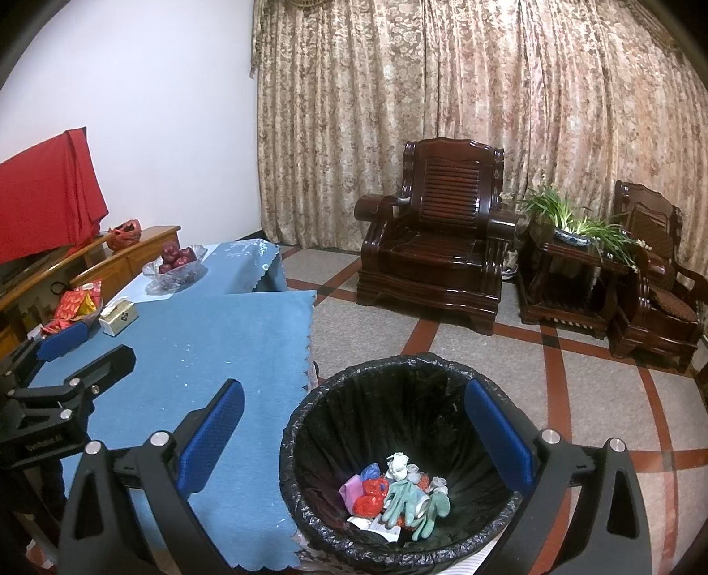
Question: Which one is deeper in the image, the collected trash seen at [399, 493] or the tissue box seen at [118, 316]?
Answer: tissue box

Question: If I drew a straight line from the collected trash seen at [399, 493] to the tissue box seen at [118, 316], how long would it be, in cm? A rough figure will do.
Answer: 85

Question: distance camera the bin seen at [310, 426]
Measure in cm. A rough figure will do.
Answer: 36

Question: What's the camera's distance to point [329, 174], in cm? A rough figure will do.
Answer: 230

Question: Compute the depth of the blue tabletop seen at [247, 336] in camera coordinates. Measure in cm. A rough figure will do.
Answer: 57

